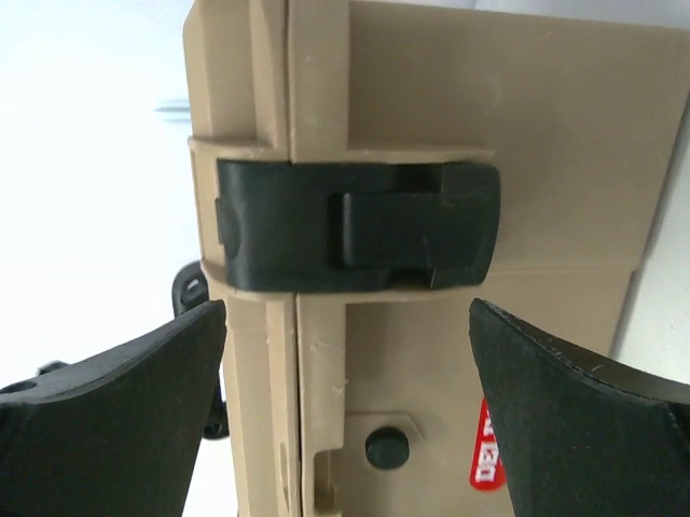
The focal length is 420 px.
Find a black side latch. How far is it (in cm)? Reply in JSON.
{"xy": [305, 226], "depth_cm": 14.5}
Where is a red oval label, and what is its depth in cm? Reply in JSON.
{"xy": [487, 476], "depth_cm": 20.9}
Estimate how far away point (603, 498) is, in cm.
7.4
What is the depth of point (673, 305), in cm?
19.2
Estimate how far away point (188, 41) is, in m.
0.162
